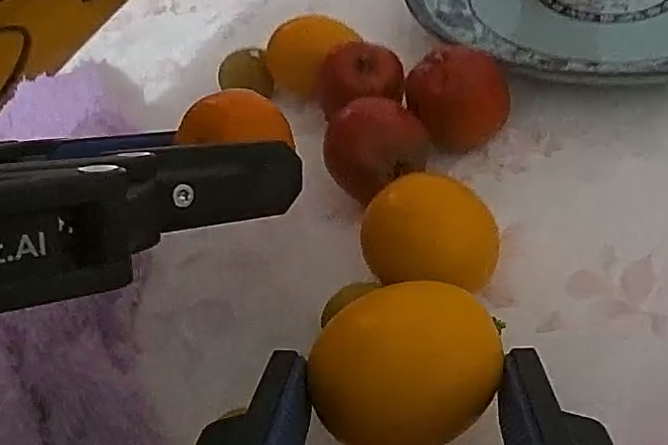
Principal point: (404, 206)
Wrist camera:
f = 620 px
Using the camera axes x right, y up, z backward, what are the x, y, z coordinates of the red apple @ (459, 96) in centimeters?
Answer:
(1.5, 3.3, -18.3)
